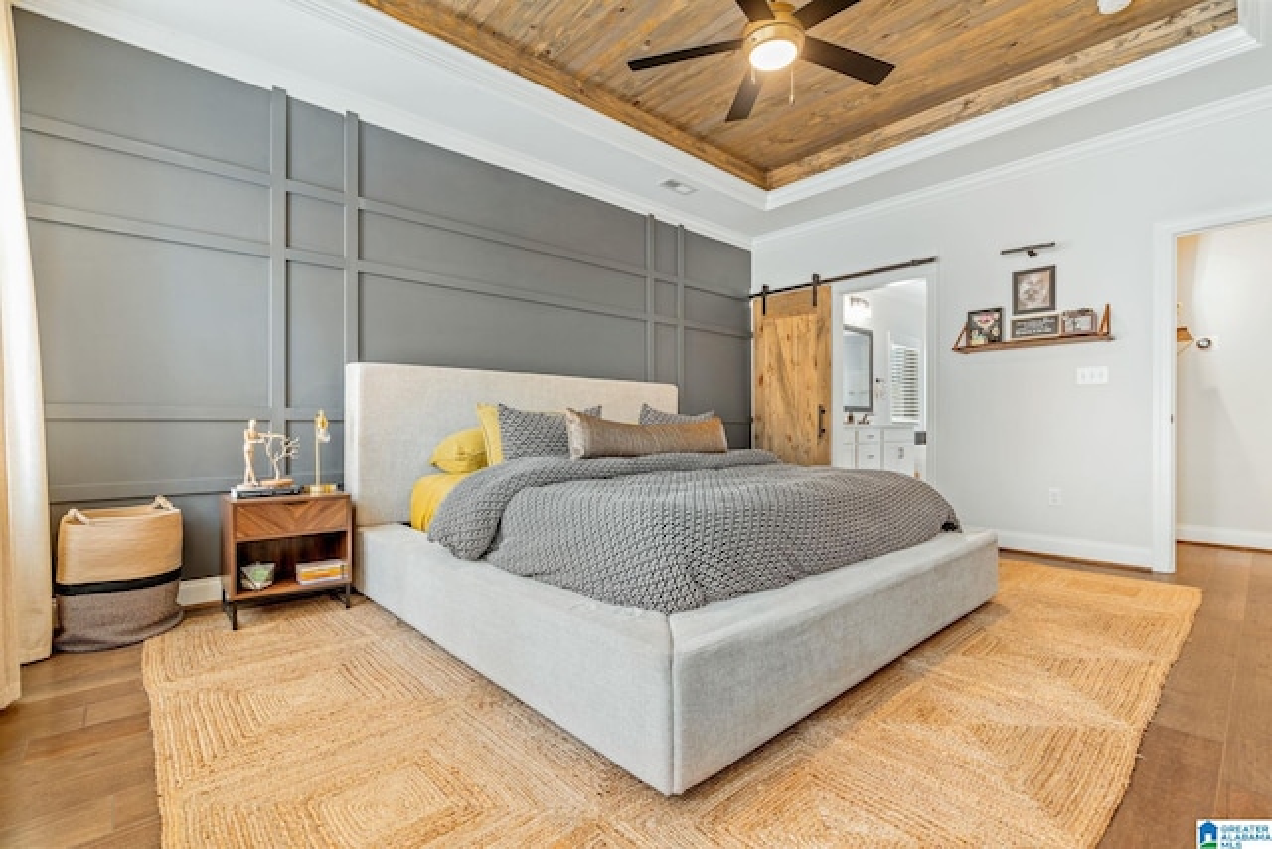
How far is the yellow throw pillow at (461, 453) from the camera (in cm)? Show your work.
Endpoints: (429, 461), (487, 461)
Actual size ~ 30.4 cm
Apparent size = 487 - 429 = 58 px
Focal length ~ 580 px
Distance from the camera = focal length * actual size / apparent size = 580 * 30.4 / 58 = 304.0 cm
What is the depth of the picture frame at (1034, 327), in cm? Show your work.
Endpoints: (1009, 328), (1060, 324)
Actual size ~ 33.1 cm
Apparent size = sqrt((1060 - 1009)**2 + (328 - 324)**2) = 51 px
Distance from the camera = focal length * actual size / apparent size = 580 * 33.1 / 51 = 376.4 cm
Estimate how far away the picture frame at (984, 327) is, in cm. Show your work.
Endpoints: (983, 308), (983, 345)
Actual size ~ 25.4 cm
Apparent size = 345 - 308 = 37 px
Distance from the camera = focal length * actual size / apparent size = 580 * 25.4 / 37 = 398.2 cm
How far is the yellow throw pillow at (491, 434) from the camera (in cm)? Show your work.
Endpoints: (486, 402), (492, 465)
Actual size ~ 33.0 cm
Apparent size = sqrt((492 - 486)**2 + (465 - 402)**2) = 63 px
Distance from the camera = focal length * actual size / apparent size = 580 * 33.0 / 63 = 303.8 cm
